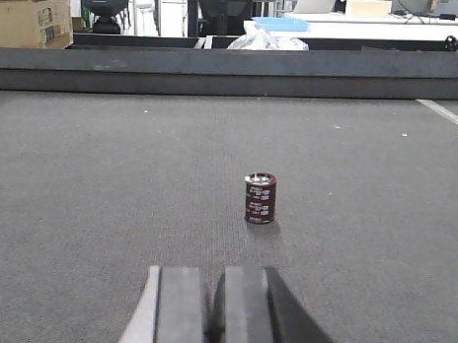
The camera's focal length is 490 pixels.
Operator: Estimate the actual length of the cylindrical capacitor located at (x=259, y=183).
A: 4.8 centimeters B: 2.4 centimeters
Robot: A
Operator: Width across the cylindrical capacitor located at (x=259, y=183), please.
A: 5.1 centimeters B: 2.7 centimeters C: 1.4 centimeters D: 9.9 centimeters
Robot: B
Operator: depth of the cardboard box located at (x=7, y=23)
A: 88.3 centimeters B: 43.6 centimeters
Robot: A
Operator: dist the cardboard box located at (x=7, y=23) to the cylindrical capacitor located at (x=259, y=183)?
A: 418.6 centimeters B: 121.9 centimeters C: 65.8 centimeters D: 225.9 centimeters
Robot: C
